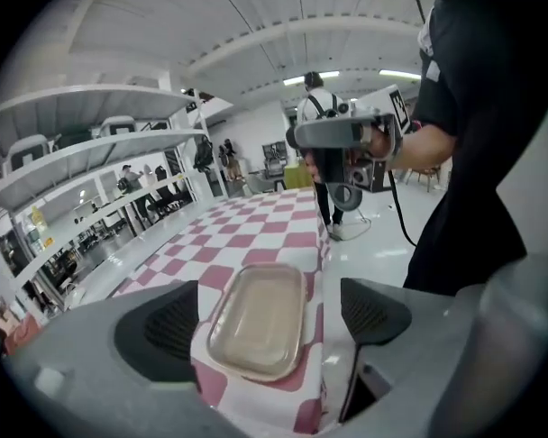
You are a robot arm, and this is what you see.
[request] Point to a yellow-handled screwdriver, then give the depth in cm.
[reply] The camera can't see the yellow-handled screwdriver from here.
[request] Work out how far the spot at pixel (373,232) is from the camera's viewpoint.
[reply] The spot at pixel (373,232) sits about 139.2 cm away.
